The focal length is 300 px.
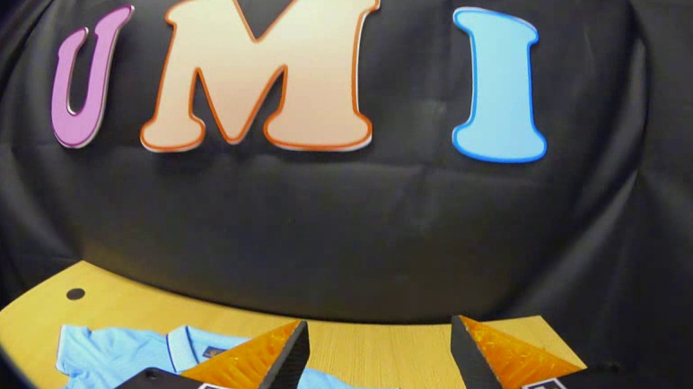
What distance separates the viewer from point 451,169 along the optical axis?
392mm

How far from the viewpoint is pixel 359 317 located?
461 millimetres

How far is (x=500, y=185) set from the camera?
395mm

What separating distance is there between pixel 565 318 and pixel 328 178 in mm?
661

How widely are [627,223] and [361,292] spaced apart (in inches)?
25.46

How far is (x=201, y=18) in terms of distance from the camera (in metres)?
0.33

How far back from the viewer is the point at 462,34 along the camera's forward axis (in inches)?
14.32

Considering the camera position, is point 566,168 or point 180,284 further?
point 180,284

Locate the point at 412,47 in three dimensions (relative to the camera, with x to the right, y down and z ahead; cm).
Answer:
(9.1, -24.8, 36.7)

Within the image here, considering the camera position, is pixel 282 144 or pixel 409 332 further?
pixel 409 332

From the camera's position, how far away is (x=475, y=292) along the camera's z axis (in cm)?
44.6

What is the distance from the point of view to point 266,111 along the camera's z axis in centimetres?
37.5

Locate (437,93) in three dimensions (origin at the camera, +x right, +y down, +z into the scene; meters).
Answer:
(0.128, -0.167, 0.376)

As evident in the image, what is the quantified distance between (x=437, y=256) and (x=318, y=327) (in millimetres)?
246

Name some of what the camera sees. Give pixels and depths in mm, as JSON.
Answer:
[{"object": "wooden table", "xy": [426, 368], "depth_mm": 339}, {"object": "black cloth wall", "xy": [346, 225], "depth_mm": 413}]

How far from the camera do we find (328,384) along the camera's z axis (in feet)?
1.02

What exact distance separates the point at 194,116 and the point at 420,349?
53.2 centimetres
